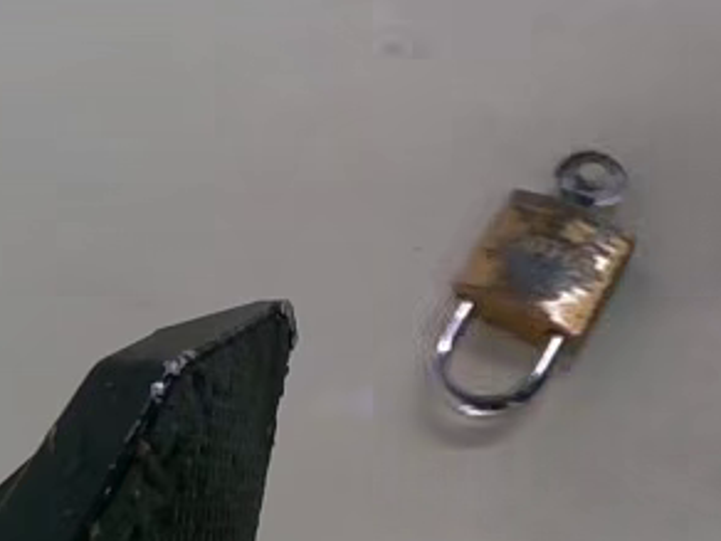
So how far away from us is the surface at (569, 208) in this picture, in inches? 6.8 in
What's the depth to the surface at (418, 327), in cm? 16.9 cm
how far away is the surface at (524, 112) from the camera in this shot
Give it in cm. 19.0 cm
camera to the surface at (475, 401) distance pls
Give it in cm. 15.6 cm
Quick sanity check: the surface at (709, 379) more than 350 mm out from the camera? no
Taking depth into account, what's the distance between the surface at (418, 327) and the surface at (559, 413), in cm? 2.9 cm
